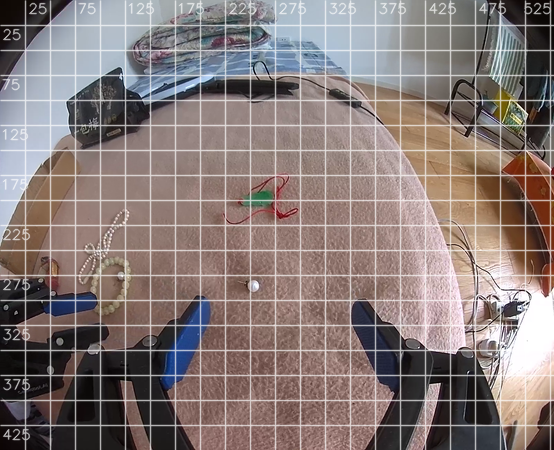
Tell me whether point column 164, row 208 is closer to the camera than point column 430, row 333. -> No
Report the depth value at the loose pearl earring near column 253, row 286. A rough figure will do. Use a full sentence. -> The loose pearl earring near column 253, row 286 has a depth from the camera of 16 centimeters.
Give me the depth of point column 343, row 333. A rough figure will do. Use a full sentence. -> Relative to the camera, point column 343, row 333 sits at a depth of 14 centimeters.
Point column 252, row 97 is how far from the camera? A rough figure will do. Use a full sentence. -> Measured from the camera, point column 252, row 97 is 34 centimeters away.
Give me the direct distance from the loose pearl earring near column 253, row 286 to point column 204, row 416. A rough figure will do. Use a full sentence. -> The direct distance between the loose pearl earring near column 253, row 286 and point column 204, row 416 works out to 11 centimeters.
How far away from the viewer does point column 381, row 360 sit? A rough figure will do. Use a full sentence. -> The z-distance from the camera to point column 381, row 360 is 7 centimeters.
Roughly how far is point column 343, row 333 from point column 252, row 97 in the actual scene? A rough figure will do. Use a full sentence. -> The segment joining point column 343, row 333 and point column 252, row 97 has a length of 41 centimeters.
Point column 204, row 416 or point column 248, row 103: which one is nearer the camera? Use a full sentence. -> Out of point column 204, row 416 and point column 248, row 103, closest to the camera is point column 204, row 416.
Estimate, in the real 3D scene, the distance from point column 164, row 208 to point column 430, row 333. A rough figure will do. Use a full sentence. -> A string stretched from point column 164, row 208 to point column 430, row 333 would measure 28 centimeters.
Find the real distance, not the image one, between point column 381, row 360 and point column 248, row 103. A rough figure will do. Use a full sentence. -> The actual distance between point column 381, row 360 and point column 248, row 103 is close to 40 centimeters.
